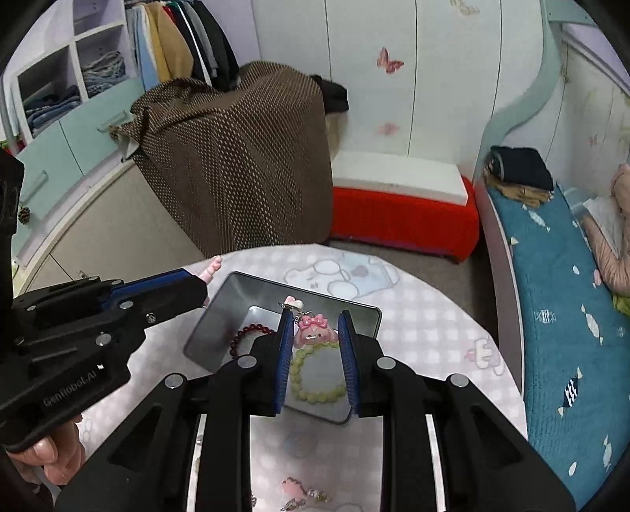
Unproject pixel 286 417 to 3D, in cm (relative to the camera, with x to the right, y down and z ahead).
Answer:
(-2.6, 14.8, 18.8)

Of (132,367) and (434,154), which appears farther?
(434,154)

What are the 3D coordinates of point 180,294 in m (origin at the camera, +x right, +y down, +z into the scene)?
(-0.069, 0.019, 0.110)

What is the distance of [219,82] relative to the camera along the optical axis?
833mm

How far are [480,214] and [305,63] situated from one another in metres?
1.090

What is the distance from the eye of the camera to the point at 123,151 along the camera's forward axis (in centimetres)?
59.3

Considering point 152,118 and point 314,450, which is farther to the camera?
point 152,118

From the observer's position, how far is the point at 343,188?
1.020m

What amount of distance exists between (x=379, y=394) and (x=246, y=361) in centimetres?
4.7

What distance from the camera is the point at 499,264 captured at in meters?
0.688

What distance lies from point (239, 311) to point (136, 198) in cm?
72.8

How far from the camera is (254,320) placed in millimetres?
256

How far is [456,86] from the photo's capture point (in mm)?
750

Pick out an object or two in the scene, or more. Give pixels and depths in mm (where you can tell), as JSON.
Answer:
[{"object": "bow", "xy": [313, 335], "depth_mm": 128}, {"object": "dark red bead bracelet", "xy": [248, 335]}, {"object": "tin", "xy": [221, 315], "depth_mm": 215}, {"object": "green bead bracelet", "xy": [315, 378]}]

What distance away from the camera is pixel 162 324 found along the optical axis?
0.265 metres

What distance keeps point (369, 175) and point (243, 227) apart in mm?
626

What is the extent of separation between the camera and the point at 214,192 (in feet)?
2.072

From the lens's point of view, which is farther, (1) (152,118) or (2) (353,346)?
(1) (152,118)
